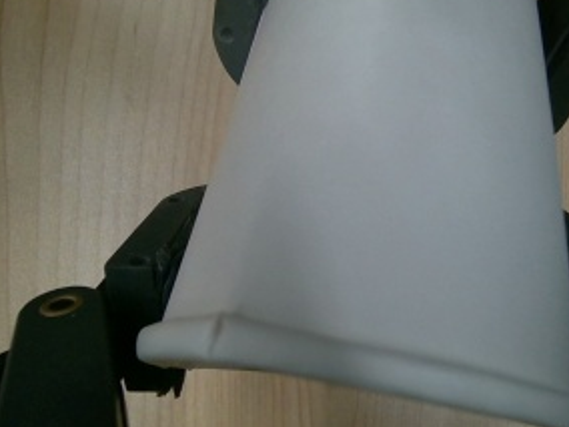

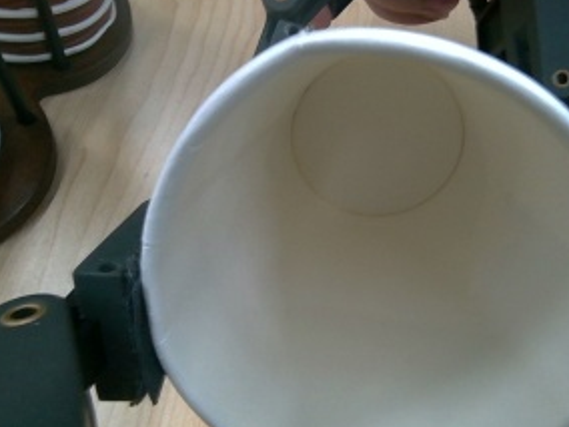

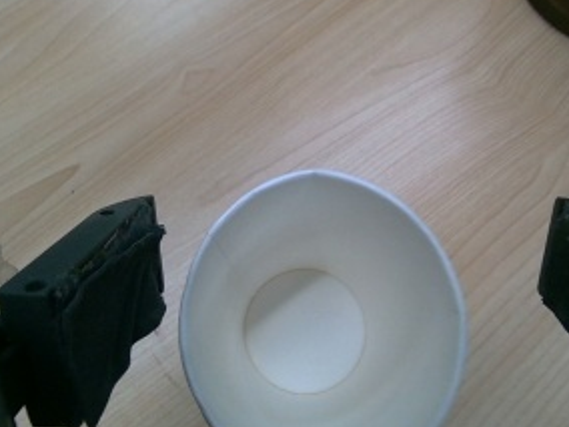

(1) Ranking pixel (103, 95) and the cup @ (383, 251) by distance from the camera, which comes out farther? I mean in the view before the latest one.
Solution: Pixel (103, 95).
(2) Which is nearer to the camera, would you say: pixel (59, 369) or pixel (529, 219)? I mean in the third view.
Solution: Pixel (59, 369).
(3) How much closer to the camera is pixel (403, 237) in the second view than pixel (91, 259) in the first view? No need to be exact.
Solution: 4 centimeters.
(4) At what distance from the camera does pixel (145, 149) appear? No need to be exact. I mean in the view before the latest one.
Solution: 24 centimeters.
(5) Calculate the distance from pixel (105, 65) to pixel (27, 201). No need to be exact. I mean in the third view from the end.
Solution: 6 centimeters.
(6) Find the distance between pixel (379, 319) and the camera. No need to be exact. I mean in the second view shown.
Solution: 9 centimeters.
